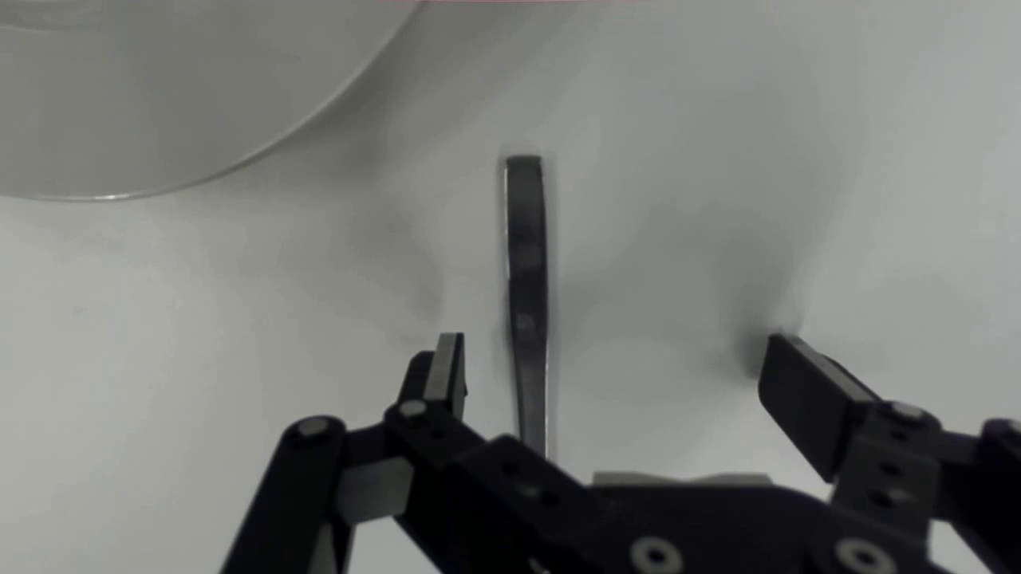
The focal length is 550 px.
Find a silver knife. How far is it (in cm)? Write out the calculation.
Pixel: (522, 166)
Edge pixels: (508, 306), (547, 305)
Size in pixels = √((547 − 508)² + (306 − 305)²) = 39 px
True size ≈ 1.1 cm
Distance from the camera = focal length × true size / size in pixels = 550 × 1.1 / 39 = 15.5 cm
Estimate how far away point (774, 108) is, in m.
0.13
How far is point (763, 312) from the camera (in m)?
0.15
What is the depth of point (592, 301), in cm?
15.8
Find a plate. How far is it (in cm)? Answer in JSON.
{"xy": [157, 88], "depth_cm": 13.3}
